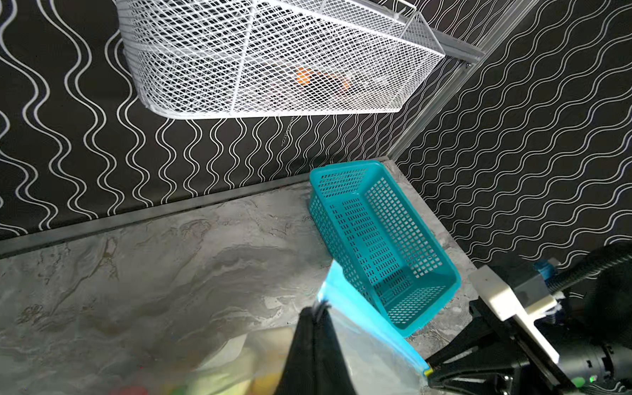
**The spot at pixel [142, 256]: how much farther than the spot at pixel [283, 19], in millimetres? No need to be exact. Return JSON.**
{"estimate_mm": 219}

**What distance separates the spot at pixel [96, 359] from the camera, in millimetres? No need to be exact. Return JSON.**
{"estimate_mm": 323}

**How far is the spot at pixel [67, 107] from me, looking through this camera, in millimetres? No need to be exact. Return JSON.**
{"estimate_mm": 281}

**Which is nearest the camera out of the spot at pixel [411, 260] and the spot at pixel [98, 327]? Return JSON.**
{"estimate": "spot at pixel [98, 327]"}

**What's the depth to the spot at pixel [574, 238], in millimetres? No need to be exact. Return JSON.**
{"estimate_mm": 614}

